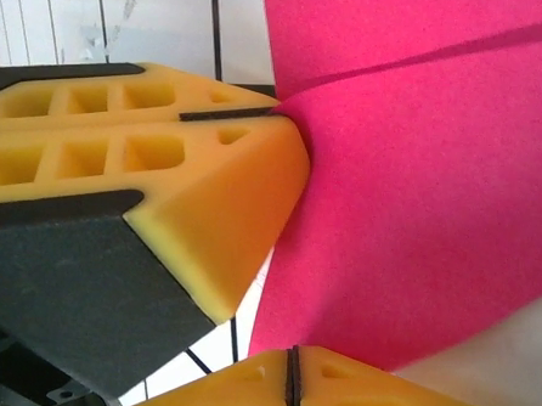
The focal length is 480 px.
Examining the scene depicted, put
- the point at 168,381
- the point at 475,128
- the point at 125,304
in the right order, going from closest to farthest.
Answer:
1. the point at 475,128
2. the point at 125,304
3. the point at 168,381

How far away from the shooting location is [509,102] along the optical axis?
61 mm

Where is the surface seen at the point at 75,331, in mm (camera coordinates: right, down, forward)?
(-35, 23, 88)

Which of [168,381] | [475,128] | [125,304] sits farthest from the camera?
[168,381]

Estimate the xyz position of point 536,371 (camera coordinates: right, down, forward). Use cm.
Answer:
(3.9, 2.5, 6.9)

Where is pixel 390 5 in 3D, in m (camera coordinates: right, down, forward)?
(0.019, -0.032, 0.076)

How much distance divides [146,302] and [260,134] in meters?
0.037

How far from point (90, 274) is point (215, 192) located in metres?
0.024

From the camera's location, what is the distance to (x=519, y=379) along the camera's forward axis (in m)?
0.072

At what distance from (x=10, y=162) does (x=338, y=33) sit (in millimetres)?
63

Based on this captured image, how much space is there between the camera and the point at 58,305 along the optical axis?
0.083 meters

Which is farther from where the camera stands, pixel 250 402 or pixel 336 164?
pixel 336 164

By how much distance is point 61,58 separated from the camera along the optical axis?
277 millimetres

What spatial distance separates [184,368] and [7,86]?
0.136 metres

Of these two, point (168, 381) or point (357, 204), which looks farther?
point (168, 381)

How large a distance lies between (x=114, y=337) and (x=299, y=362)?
0.036 m

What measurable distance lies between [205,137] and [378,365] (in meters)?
0.054

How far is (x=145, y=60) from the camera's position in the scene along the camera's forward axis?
17.2cm

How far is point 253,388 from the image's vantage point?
0.074m

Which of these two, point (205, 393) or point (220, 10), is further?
point (220, 10)

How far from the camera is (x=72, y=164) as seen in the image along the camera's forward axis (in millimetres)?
85

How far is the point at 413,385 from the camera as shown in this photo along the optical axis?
73 mm

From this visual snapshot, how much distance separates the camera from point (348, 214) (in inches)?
3.54
